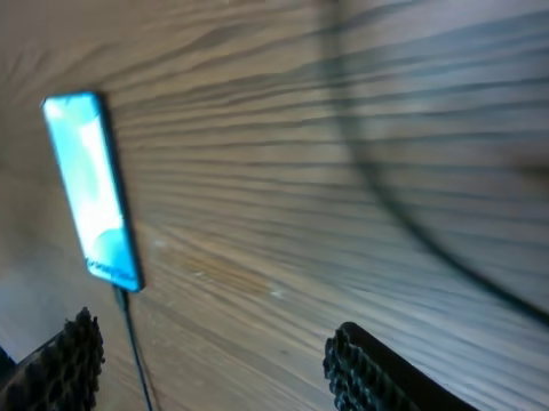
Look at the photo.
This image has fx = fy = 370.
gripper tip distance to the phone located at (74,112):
22.7 cm
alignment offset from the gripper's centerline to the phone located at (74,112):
left 11.0 cm, up 2.0 cm
